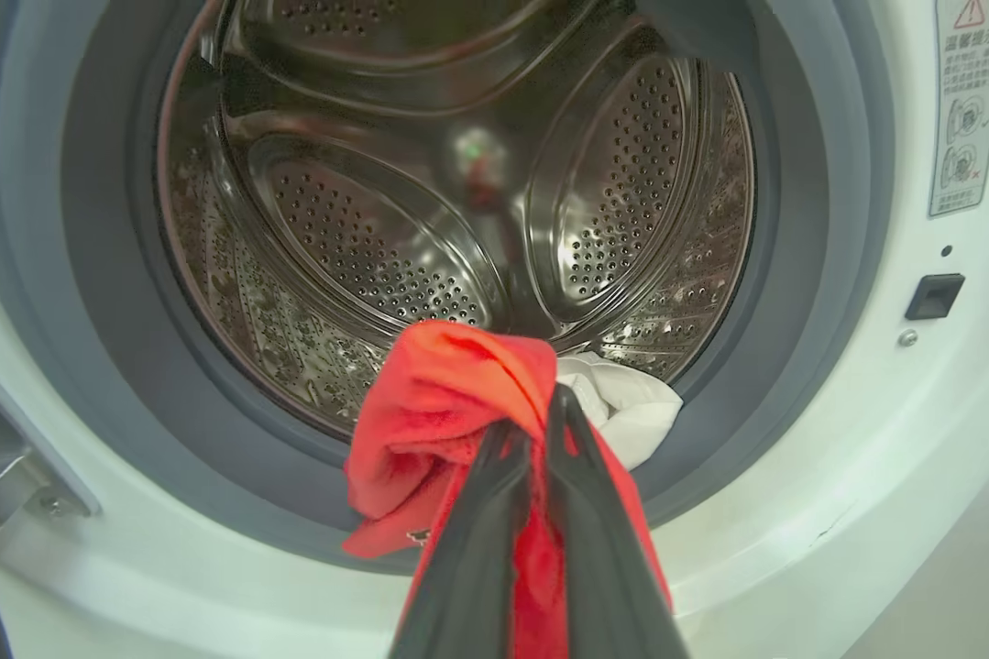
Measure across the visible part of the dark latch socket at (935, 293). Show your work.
Physical span ≈ 2.2 cm
Edges: (922, 320), (945, 274)
Span in pixels = √((945 - 922)² + (320 - 274)²) = 51 px
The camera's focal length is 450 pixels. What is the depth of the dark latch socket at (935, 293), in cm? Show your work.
Depth = focal length · physical span / span in pixels = 450 · 2.2 / 51 = 19.4 cm
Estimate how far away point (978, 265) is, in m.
0.181
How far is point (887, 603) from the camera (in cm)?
31.4
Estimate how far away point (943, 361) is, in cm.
20.6
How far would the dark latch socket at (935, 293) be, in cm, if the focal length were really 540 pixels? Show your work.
Depth = focal length · physical span / span in pixels = 540 · 2.2 / 51 = 23.3 cm
